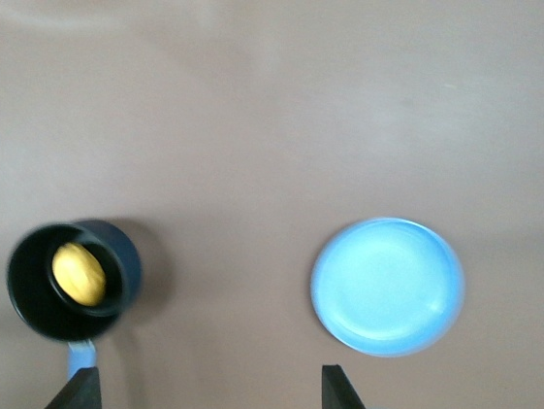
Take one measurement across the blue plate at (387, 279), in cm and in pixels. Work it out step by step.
True size ≈ 20.0 cm
Edges: (387, 218), (387, 356)
Size in the image = 356 - 218 = 138 px
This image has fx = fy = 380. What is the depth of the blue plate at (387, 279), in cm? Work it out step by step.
Depth = focal length · true size / size in the image = 380 · 20.0 / 138 = 55.1 cm
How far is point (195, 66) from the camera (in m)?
0.522
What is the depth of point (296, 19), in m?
0.498
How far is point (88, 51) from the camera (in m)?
0.533
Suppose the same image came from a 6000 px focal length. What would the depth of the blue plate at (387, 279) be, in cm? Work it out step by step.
Depth = focal length · true size / size in the image = 6000 · 20.0 / 138 = 869.6 cm
